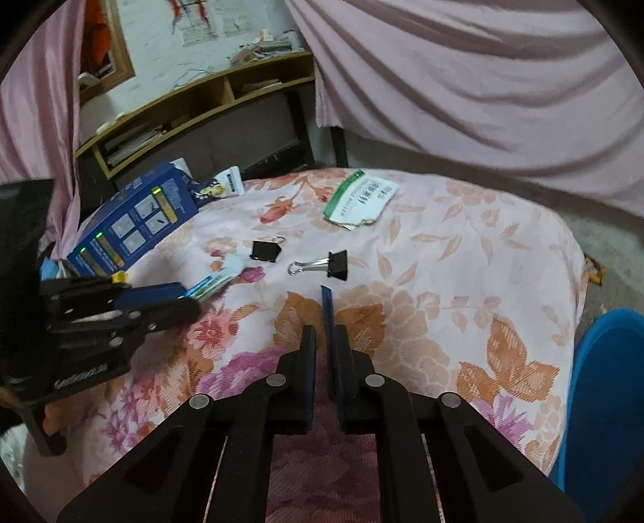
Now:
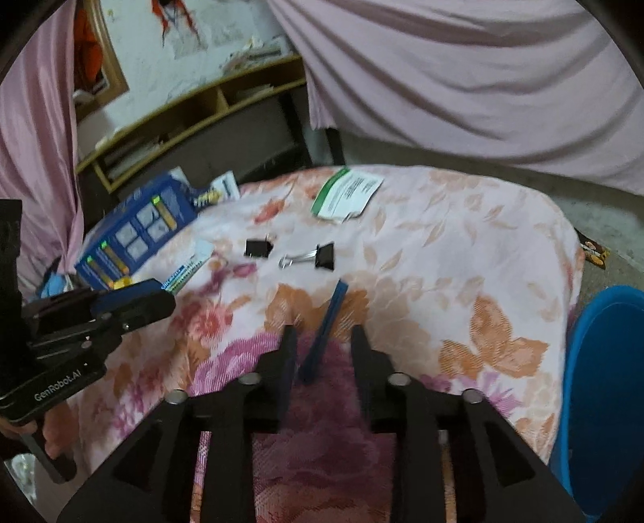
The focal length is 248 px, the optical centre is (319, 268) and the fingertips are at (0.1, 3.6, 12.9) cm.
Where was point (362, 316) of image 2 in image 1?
[379, 334]
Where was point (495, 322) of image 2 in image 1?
[511, 344]
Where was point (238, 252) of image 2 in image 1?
[243, 254]
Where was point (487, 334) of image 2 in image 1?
[503, 357]
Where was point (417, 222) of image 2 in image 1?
[433, 234]
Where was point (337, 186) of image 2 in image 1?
[351, 190]
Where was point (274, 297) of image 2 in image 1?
[283, 307]
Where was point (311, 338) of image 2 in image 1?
[326, 357]
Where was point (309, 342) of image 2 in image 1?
[325, 361]
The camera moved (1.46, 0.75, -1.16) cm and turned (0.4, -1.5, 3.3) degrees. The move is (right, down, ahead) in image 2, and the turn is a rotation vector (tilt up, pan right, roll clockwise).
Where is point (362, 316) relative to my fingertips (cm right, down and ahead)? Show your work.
In image 1: (379, 334)
Lens distortion: small
Without the rotation = (379, 334) rotated by (-0.4, 1.5, -3.3) degrees = (390, 333)
Parallax in x = 390 - 362 = 28 px
Pixels from centre = 390 - 319 = 71 px
Depth = (focal length · move right - pixels from centre · move ahead) / parallax = (248 · 1.46 - 71 · (-1.16)) / 28 = (362.08 - (-82.36)) / 28 = 444.44 / 28 = 15.9 cm
Right of the camera = (x - centre x) · depth / focal length = (362 - 319) · 15.9 / 248 = 2.8 cm
Down from the camera = (y - centre y) · depth / focal length = (316 - 268) · 15.9 / 248 = 3.1 cm
Offset = (right, down, depth) - fingertips = (2.8, 3.1, 15.9) - (0.1, 3.6, 12.9) = (2.7, -0.5, 3.0) cm
Would the fingertips close on that exact spot? no
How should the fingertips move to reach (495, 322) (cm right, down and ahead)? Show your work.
In image 1: (511, 344)
Lens distortion: too large to triangulate
Depth ≈ 11.6 cm
Right of the camera ≈ 10.3 cm
Down from the camera ≈ 3.2 cm
Offset = (right, down, depth) - fingertips = (10.3, 3.2, 11.6) - (0.1, 3.6, 12.9) = (10.2, -0.4, -1.3) cm
Would the fingertips close on that exact spot? no
